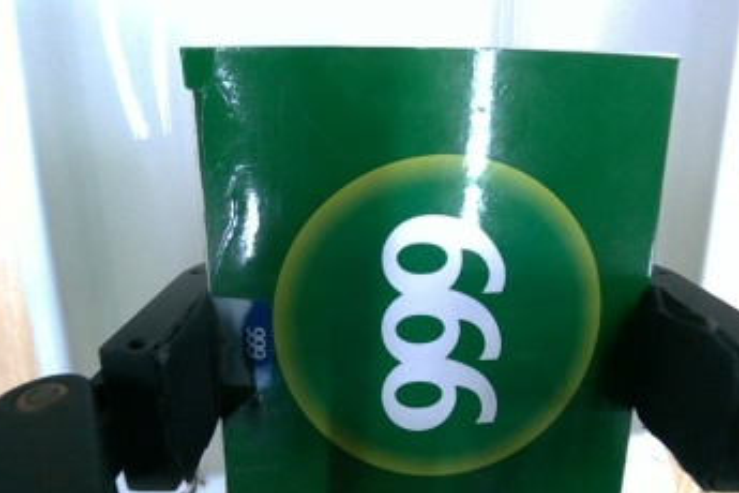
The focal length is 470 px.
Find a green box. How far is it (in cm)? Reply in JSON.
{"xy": [431, 178], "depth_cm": 7.3}
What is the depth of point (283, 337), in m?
0.079
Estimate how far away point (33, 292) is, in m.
0.229
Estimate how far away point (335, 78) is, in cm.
6.9
